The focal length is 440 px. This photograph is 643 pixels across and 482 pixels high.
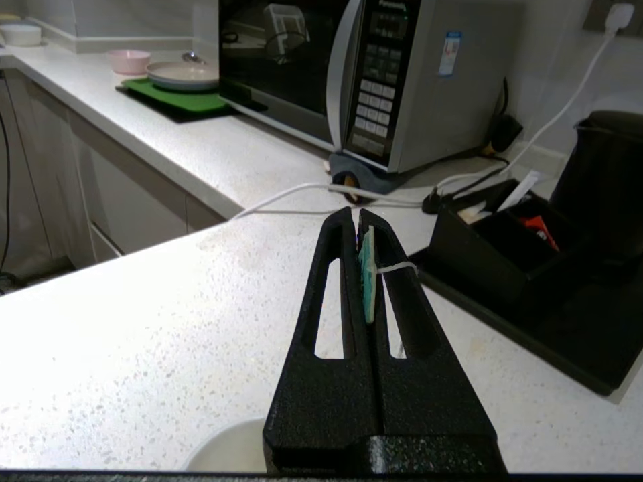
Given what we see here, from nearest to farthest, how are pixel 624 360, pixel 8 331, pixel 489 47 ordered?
pixel 8 331 → pixel 624 360 → pixel 489 47

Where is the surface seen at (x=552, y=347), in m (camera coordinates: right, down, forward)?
(0.225, 0.103, 0.423)

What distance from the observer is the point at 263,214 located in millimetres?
612

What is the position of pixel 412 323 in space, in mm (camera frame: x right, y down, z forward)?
(20, 18, 97)

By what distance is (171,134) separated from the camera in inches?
33.30

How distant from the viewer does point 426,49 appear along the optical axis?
62.5 centimetres

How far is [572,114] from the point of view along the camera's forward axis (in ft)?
2.663

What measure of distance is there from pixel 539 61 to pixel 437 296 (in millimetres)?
591

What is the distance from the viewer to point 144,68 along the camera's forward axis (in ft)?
3.936

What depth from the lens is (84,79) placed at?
111.8 centimetres

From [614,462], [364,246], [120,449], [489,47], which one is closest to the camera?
[364,246]

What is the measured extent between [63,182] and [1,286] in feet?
1.192

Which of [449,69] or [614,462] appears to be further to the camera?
[449,69]

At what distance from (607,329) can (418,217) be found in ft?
0.915

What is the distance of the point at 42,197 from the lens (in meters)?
1.526

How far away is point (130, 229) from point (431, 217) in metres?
0.753

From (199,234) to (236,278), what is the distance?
101 millimetres

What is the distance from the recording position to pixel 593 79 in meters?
0.772

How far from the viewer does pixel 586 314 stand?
0.485 meters

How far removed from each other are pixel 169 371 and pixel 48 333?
0.119m

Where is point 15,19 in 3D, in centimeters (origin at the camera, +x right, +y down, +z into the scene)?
(-106.2, -76.7, 150.3)

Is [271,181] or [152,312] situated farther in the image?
[271,181]

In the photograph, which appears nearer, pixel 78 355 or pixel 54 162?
pixel 78 355
